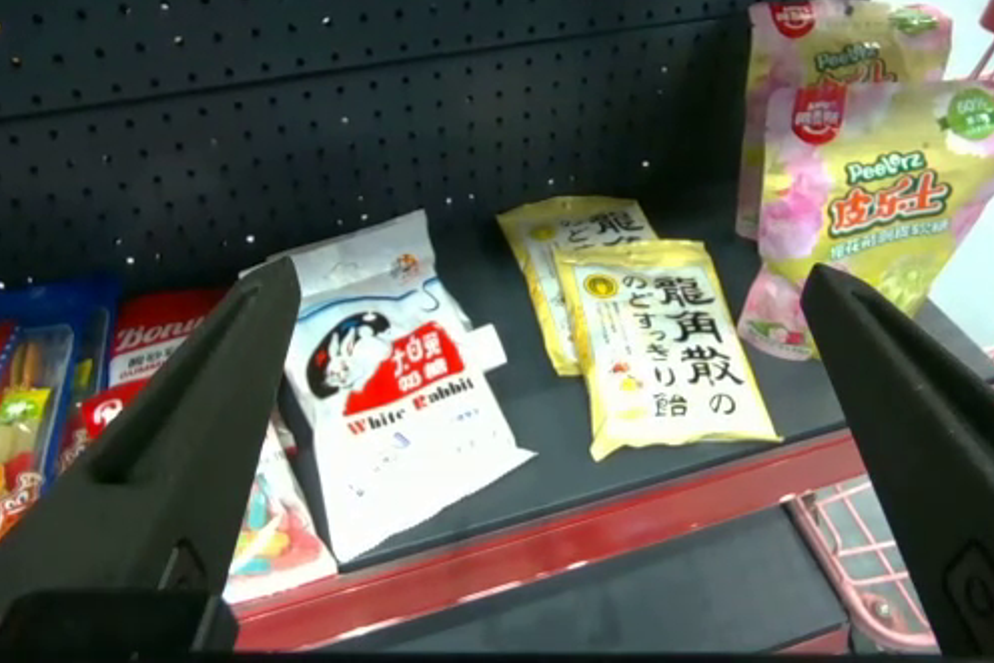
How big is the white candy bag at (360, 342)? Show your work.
Actual span ≈ 20.9 cm
Opposite edges: (316, 244), (436, 511)
Span in pixels = √((436 − 316)² + (511 − 244)²) = 293 px
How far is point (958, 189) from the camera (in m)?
0.425
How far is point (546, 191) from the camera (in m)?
0.597
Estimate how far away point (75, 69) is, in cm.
41.9
